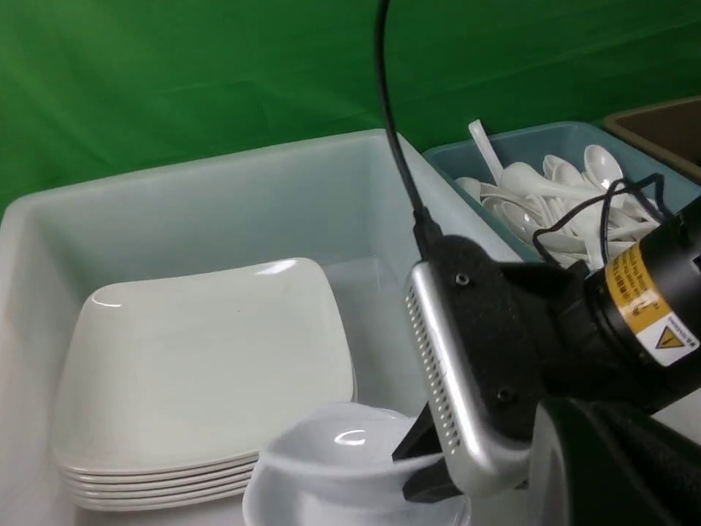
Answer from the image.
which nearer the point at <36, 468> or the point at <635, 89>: point at <36, 468>
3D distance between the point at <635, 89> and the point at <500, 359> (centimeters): 75
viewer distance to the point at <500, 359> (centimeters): 23
